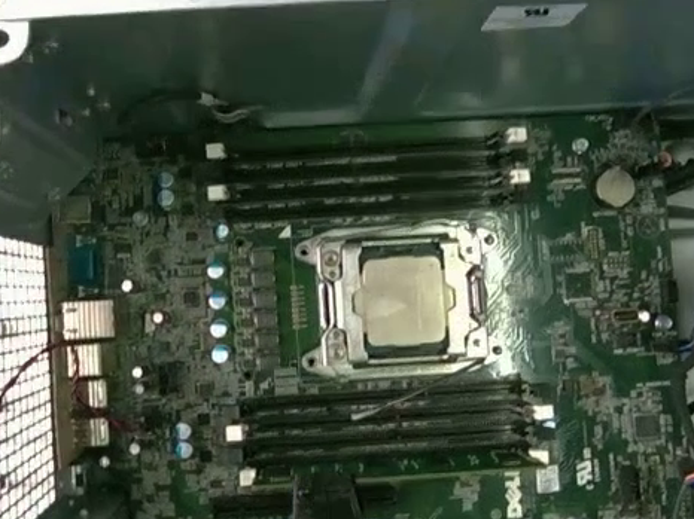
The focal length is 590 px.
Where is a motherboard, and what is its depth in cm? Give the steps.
Location: (420, 310)
Endpoints: (81, 378), (670, 360)
Apparent span = √((670 - 81)² + (378 - 360)²) = 589 px
True span ≈ 29.3 cm
Distance = focal length · true span / apparent span = 590 · 29.3 / 589 = 29.3 cm
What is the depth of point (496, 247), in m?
0.301
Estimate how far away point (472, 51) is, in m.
0.220
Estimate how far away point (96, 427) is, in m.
0.277
